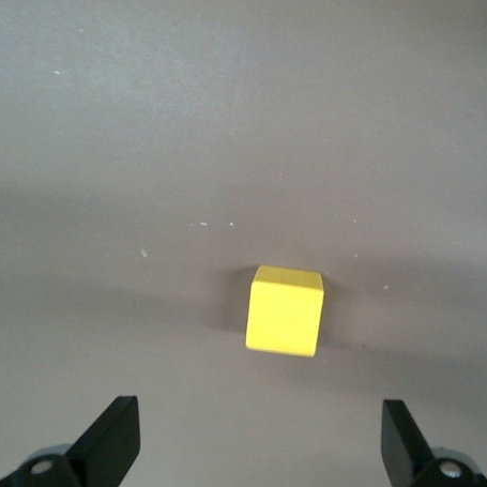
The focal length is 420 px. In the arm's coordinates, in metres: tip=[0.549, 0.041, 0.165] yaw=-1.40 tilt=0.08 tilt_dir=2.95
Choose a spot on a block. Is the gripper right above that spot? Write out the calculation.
Block: pixel (286, 310)
Where the gripper would land: (279, 310)
Offset right in the image ≈ 0.005 m
Offset up in the image ≈ -0.001 m
Image right, in the arm's axes = (cos(yaw), sin(yaw)) = (cos(-1.40), sin(-1.40)) = (0.170, -0.985)
Image up, in the arm's axes = (-sin(yaw), cos(yaw)) = (0.985, 0.170)
Move = offset right · image right + offset up · image up = 0.005 · (0.170, -0.985) + (-0.001) · (0.985, 0.170) = (0.000, -0.005) m
New position = tip + move = (0.549, 0.041) + (0.000, -0.005) = (0.549, 0.036) m
Length of the move = √(0.000² + (-0.005)²) = 0.005 m
Lined up (within 0.02 m)? 0.005 < 0.02, so yes
